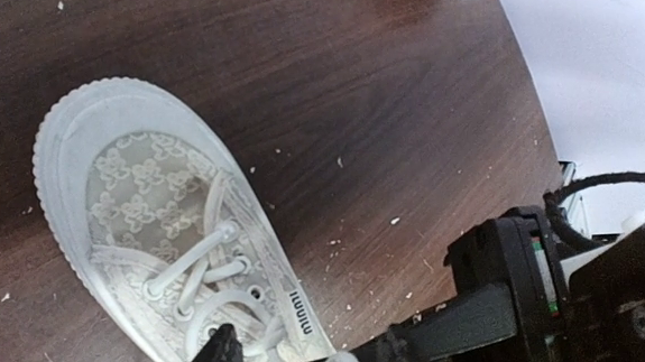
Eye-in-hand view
(1) Picture the gripper moving 10 centimetres forward the way it points: would its fingertips end up short of the sneaker?
(A) Yes
(B) No
Solution: (B) No
(2) Which horizontal side of the sneaker does the robot's hand occupy in the photo?
(A) left
(B) right
Solution: (B) right
